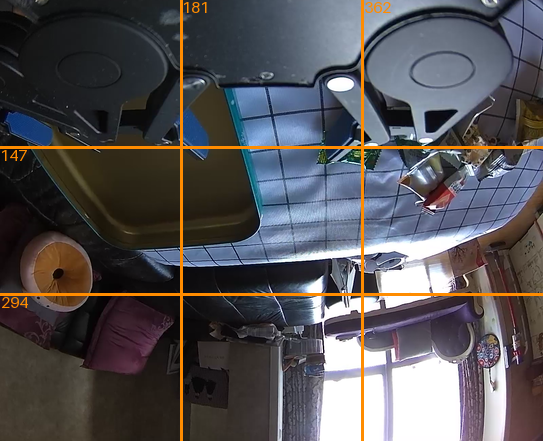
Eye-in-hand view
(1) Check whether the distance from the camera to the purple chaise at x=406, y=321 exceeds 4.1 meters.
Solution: No
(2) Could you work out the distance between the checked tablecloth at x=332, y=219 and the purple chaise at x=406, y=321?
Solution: Estimated: 2.29 meters.
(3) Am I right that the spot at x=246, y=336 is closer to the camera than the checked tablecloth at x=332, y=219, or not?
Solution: No
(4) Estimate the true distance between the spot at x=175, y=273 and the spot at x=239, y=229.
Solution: Looks like 1.00 meters.
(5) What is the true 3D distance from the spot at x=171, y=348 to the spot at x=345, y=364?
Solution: Best guess: 1.77 meters.
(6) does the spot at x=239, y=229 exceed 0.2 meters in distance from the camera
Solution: Yes
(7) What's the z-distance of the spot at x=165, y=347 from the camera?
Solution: 1.90 meters from the camera.
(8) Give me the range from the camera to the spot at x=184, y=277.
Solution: The spot at x=184, y=277 sits about 1.15 meters away.
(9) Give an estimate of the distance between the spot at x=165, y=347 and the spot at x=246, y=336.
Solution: Around 0.82 meters.
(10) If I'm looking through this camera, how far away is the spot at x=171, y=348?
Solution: Approximately 1.88 meters.
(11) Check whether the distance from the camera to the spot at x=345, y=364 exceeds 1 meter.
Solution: Yes
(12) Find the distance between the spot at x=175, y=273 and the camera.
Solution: About 1.15 meters.
